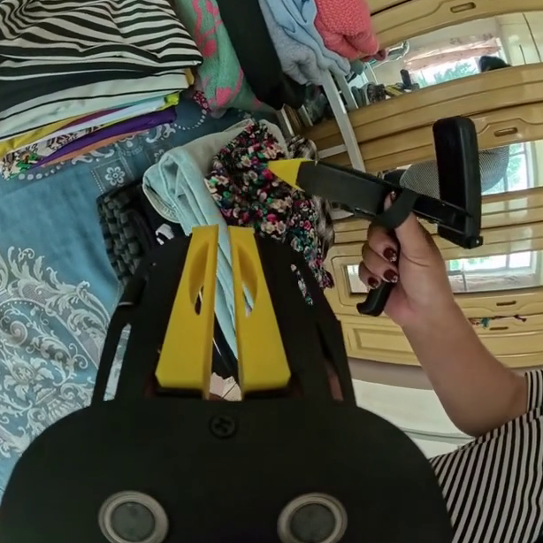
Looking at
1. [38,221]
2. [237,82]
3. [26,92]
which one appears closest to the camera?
[26,92]

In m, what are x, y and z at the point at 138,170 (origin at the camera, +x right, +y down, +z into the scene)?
(-0.359, -0.274, 0.574)

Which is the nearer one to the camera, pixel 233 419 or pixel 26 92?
pixel 233 419

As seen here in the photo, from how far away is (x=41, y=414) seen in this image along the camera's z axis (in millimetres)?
388

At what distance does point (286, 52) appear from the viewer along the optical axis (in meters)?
0.517

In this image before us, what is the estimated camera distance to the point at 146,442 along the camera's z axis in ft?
0.146

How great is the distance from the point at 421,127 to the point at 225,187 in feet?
3.599

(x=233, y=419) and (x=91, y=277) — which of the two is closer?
(x=233, y=419)

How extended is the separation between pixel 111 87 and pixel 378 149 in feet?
3.674

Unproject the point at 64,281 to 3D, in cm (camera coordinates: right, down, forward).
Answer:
(-47.8, 3.9, 44.9)

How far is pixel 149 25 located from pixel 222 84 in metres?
0.302

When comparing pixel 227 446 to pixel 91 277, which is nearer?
pixel 227 446

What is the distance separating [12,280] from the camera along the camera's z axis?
35.2 centimetres

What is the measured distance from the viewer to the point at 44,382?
0.406m

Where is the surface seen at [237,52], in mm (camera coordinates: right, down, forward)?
(-68, -603, 516)

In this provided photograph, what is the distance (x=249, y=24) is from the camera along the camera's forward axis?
465mm

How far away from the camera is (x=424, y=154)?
0.971 metres

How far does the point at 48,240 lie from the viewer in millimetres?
412

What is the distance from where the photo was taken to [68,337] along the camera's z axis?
0.460 metres

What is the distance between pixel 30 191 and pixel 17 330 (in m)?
0.327

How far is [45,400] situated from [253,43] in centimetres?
108.8

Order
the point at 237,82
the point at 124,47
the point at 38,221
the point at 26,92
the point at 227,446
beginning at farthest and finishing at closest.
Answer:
the point at 237,82
the point at 38,221
the point at 124,47
the point at 26,92
the point at 227,446

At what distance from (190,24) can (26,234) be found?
2.408ft
